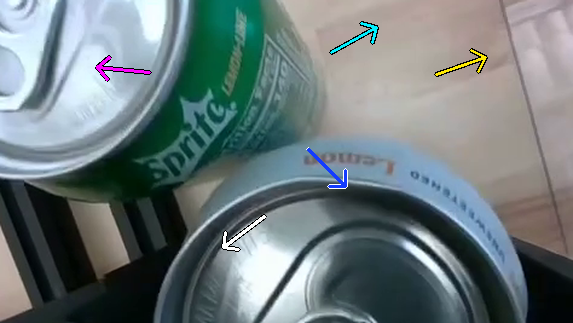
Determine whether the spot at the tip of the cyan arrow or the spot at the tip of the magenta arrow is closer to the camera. spot at the tip of the magenta arrow
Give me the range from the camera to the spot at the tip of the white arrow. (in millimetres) 75
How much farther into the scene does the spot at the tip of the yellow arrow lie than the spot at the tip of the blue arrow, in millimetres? 92
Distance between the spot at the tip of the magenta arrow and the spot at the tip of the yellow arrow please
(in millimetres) 153
